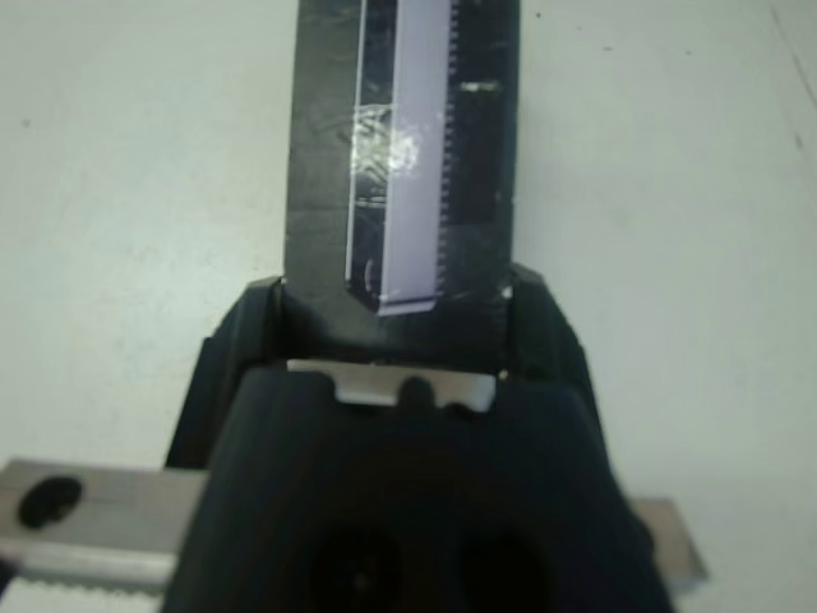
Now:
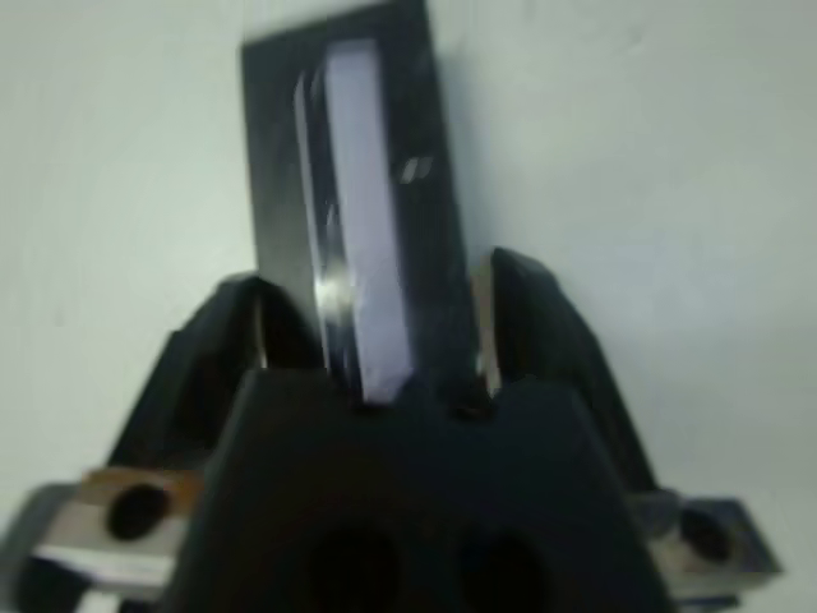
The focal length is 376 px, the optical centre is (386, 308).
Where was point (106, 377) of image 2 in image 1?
[84, 188]
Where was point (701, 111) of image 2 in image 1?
[647, 100]
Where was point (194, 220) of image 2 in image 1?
[242, 74]
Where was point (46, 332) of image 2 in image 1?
[27, 136]
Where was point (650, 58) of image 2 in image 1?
[617, 63]
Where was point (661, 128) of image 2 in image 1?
[622, 103]
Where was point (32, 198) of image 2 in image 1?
[72, 22]
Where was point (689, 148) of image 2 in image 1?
[638, 119]
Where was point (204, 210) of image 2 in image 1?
[255, 69]
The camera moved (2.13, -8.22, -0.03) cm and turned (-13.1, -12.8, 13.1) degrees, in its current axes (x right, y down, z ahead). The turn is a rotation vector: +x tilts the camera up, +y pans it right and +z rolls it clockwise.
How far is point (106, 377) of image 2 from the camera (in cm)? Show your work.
Same point in image 1: (84, 188)
Lens distortion: small
Corrected for the turn = (84, 188) rotated by (13.1, 12.8, -13.1) degrees = (160, 172)
Disparity in y = 172 - 377 = -205 px
Pixels from centre = 172 - 308 = -136 px
Depth = (focal length * move down - pixels from centre * move ahead) / disparity = (376 * (-8.22) - (-136) * (-0.03)) / (-205) = (-3090.72 - 4.08) / (-205) = -3094.8 / (-205) = 15.1 cm
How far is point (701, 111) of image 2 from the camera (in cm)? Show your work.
Same point in image 1: (647, 100)
Lens distortion: small
Corrected for the turn = (647, 100) rotated by (13.1, 12.8, -13.1) degrees = (786, -202)
Disparity in y = -202 - 111 = -313 px
Pixels from centre = -202 - 308 = -510 px
Depth = (focal length * move down - pixels from centre * move ahead) / disparity = (376 * (-8.22) - (-510) * (-0.03)) / (-313) = (-3090.72 - 15.3) / (-313) = -3106.02 / (-313) = 9.9 cm
